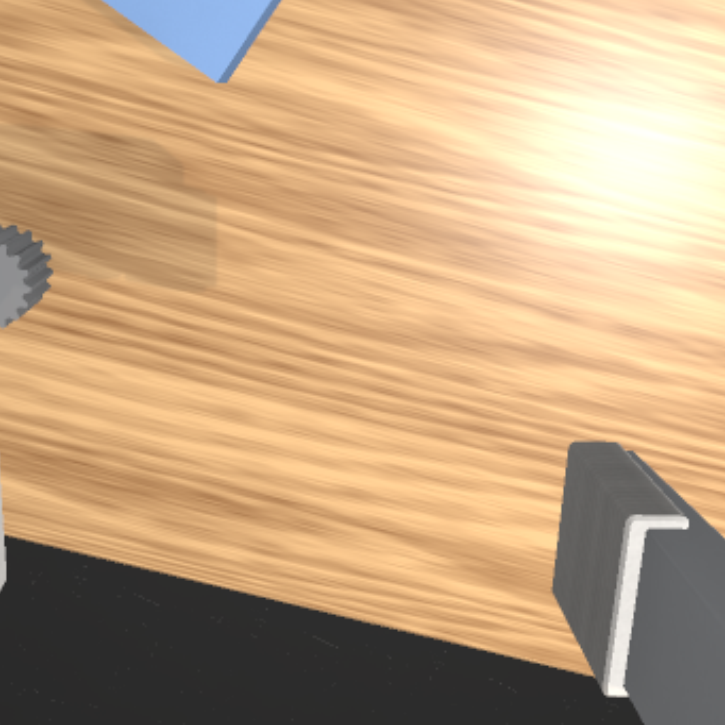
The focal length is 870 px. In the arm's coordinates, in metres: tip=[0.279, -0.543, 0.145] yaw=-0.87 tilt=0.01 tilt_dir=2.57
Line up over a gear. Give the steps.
Gear: pixel (11, 268)
Spot straight below the gripper: (292, 294)
Error right in the image ≈ -0.079 m
Error up in the image ≈ 0.012 m
Image right, in the arm's axes = (cos(yaw), sin(yaw)) = (cos(-0.87), sin(-0.87)) = (0.645, -0.764)
Image up, in the arm's axes = (-sin(yaw), cos(yaw)) = (0.764, 0.645)
Move = error right × image right + error up × image up = -0.079 × (0.645, -0.764) + 0.012 × (0.764, 0.645) = (-0.042, 0.068) m
Target = tip + move = (0.279, -0.543) + (-0.042, 0.068) = (0.237, -0.475) m
Distance to move = √((-0.042)² + 0.068²) = 0.080 m
Lined up already (within 0.02 m)? 0.080 ≥ 0.02, so no
